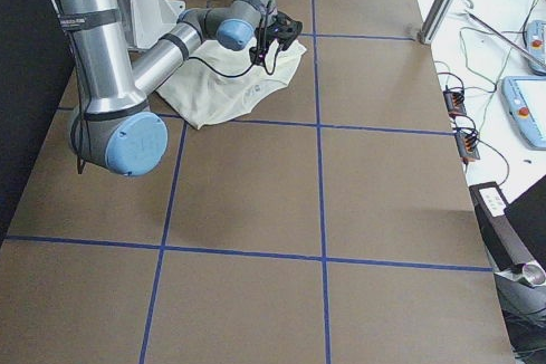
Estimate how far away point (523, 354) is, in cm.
96.5
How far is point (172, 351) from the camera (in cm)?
88.8
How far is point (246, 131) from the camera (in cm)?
122.5
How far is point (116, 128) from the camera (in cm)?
67.8
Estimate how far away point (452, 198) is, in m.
1.094
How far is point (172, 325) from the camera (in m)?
0.917
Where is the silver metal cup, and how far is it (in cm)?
(533, 275), 106.2 cm
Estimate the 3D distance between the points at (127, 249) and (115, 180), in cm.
20.0
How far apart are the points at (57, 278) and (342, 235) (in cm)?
69.7
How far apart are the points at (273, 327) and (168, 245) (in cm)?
31.5
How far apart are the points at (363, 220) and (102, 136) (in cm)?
69.6
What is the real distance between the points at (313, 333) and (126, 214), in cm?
53.4
